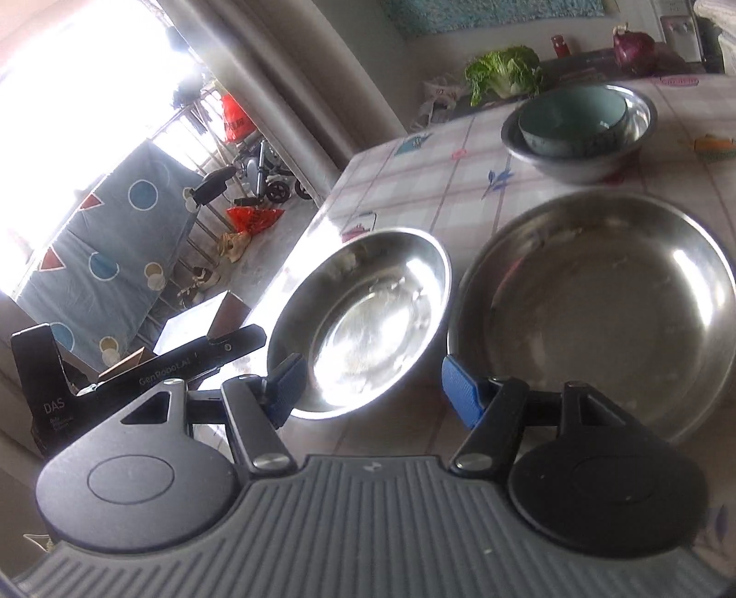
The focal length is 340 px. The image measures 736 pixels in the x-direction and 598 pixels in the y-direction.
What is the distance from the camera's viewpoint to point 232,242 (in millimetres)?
2142

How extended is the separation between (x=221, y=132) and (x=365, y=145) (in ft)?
4.160

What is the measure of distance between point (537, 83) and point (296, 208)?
1754 mm

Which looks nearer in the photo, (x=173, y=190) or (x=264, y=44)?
(x=264, y=44)

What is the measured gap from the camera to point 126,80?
66.64 inches

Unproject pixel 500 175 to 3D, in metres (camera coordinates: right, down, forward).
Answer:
(0.142, -0.117, 0.353)

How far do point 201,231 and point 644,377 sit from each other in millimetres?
2557

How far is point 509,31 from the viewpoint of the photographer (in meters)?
1.455

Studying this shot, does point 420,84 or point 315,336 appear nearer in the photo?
point 315,336

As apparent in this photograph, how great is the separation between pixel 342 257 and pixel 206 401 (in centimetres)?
27.1

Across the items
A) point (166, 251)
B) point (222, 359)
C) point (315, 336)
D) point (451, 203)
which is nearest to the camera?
point (222, 359)

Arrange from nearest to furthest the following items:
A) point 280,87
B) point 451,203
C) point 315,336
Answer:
point 315,336 → point 451,203 → point 280,87

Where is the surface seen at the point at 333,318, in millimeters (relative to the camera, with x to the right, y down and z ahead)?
(-40, 39, 345)

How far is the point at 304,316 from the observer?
0.343 m

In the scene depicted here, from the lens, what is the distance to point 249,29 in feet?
3.908

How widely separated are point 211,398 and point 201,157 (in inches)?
104.76

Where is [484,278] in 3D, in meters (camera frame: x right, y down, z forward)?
(0.079, -0.001, 0.237)

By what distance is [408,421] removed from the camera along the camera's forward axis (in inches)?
9.07

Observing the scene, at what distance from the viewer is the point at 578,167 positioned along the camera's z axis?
0.242m

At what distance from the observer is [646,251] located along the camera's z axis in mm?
186

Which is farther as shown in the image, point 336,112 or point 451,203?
point 336,112

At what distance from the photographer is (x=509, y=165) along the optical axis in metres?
0.355

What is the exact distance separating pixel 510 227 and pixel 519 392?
0.187 metres
